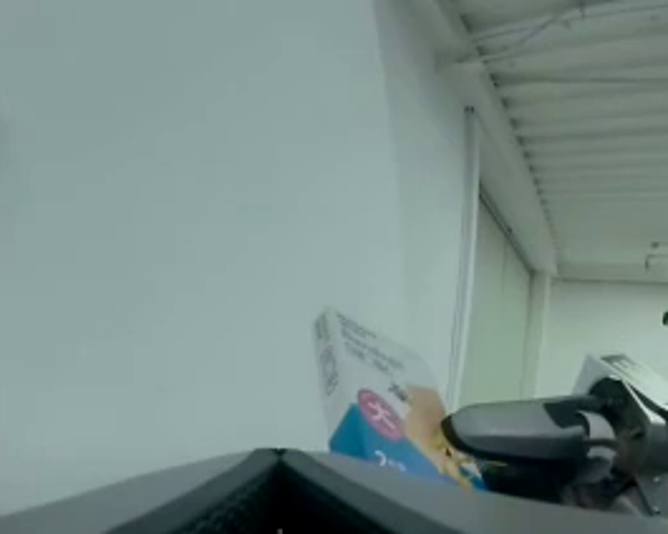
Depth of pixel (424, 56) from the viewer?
Roughly 157.5cm.
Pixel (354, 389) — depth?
Roughly 19.4cm.
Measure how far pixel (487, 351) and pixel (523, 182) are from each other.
Roughly 132.2cm.
